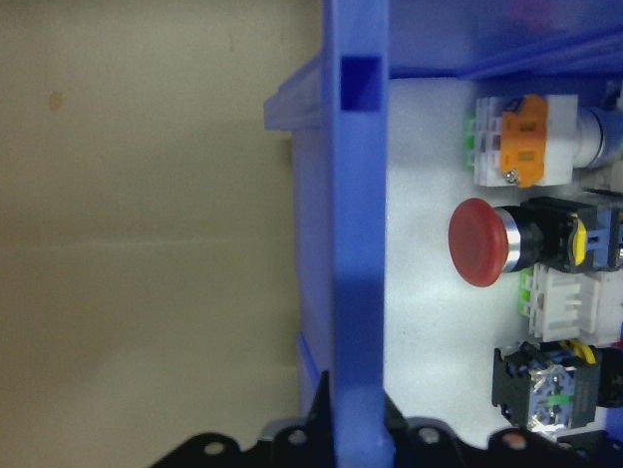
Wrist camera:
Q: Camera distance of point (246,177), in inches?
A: Point (246,177) sits about 10.1 inches away.
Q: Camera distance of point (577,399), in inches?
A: Point (577,399) sits about 9.4 inches away.
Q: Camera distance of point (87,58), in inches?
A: Point (87,58) sits about 9.4 inches away.
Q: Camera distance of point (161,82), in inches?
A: Point (161,82) sits about 9.6 inches away.
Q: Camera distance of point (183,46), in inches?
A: Point (183,46) sits about 9.5 inches away.
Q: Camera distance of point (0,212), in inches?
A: Point (0,212) sits about 9.8 inches away.
